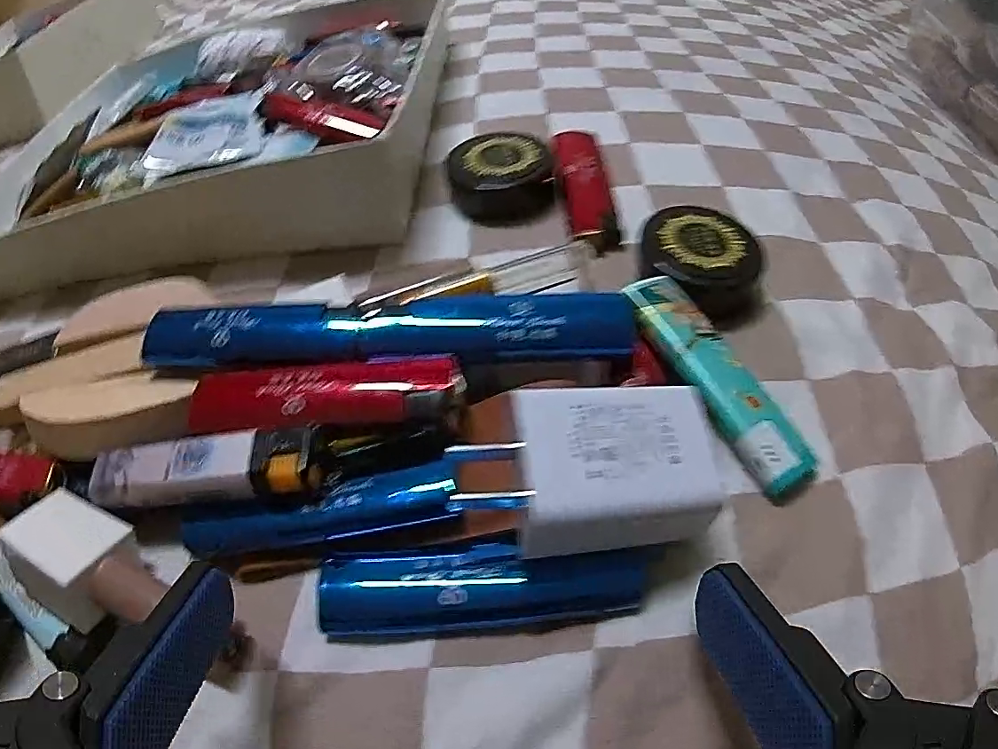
Question: Seen in the photo, is the teal lighter at [681, 335] positioned left or right of the red lighter at [420, 387]?
a) left
b) right
Answer: b

Question: Can you confirm whether the shiny blue lighter at [484, 587] is narrower than 10 mm?
a) Yes
b) No
Answer: b

Question: Looking at the picture, would you say the shiny blue lighter at [484, 587] is left or right of the teal lighter at [681, 335]?
a) right
b) left
Answer: b

Question: From the red lighter at [420, 387], is the shiny blue lighter at [484, 587] down or up in the frame?
a) up
b) down
Answer: b

